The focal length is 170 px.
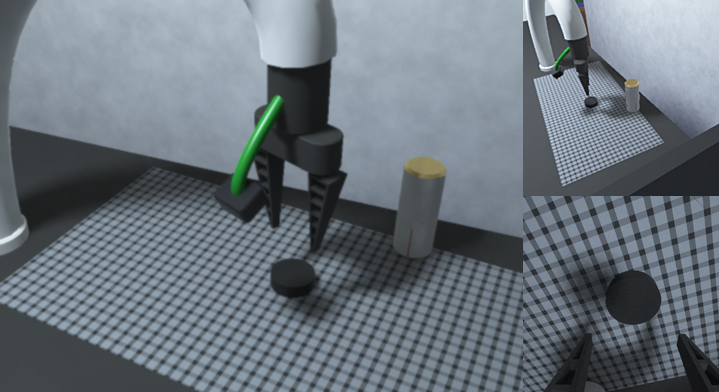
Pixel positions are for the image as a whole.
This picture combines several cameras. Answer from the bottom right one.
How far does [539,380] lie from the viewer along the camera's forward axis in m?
0.261

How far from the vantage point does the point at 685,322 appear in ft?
0.689

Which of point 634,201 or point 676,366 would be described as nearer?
point 634,201

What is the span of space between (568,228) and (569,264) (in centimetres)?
3.4

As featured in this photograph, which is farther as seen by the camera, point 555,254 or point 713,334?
point 713,334

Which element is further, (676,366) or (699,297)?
(676,366)

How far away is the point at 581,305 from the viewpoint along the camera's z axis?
19.9cm

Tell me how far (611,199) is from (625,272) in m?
0.066

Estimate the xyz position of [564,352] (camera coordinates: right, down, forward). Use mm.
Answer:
(-78, 80, 233)

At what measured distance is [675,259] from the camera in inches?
6.82

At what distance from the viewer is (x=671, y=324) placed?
0.211 meters

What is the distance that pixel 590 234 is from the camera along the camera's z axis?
162mm

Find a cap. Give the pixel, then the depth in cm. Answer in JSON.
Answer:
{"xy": [633, 298], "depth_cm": 17.3}

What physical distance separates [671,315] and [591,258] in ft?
0.374

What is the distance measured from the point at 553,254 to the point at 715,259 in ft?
0.537

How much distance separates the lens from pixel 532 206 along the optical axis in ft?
0.497

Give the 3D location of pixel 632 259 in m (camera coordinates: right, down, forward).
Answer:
(0.012, -0.035, 0.173)

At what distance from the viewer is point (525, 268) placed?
0.178 metres
